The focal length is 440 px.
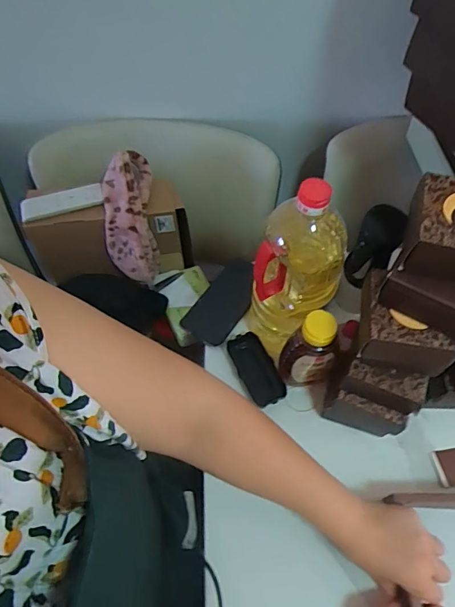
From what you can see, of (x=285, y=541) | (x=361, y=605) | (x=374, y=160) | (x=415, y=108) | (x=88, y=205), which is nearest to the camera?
(x=361, y=605)

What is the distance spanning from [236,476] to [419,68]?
1.955 feet

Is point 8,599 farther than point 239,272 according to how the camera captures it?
No

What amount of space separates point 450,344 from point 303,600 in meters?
0.385

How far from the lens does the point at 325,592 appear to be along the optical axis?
0.565 meters

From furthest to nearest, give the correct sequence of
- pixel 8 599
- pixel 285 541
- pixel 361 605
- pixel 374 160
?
pixel 374 160 → pixel 285 541 → pixel 361 605 → pixel 8 599

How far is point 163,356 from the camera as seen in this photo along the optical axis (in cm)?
38.7

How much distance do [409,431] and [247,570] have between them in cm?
28.8

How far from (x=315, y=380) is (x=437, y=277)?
0.835 ft

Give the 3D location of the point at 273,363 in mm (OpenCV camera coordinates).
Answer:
(67, 87, 641)

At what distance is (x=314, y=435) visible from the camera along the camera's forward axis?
0.615 m

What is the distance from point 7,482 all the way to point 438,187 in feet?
1.352

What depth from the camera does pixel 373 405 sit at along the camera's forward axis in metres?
0.531

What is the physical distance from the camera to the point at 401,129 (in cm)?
78.9

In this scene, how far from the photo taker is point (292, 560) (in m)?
0.585

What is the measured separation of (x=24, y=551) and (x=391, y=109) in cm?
85.1

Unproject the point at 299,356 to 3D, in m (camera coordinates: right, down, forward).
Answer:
(0.091, 0.067, 0.556)

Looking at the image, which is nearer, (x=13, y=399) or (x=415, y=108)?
(x=13, y=399)

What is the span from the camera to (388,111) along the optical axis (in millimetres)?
808

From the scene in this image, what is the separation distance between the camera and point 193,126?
802 mm

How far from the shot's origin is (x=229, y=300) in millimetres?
685

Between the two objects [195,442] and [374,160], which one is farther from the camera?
[374,160]

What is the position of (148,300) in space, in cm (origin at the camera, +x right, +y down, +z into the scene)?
(-14.6, -0.6, 81.0)
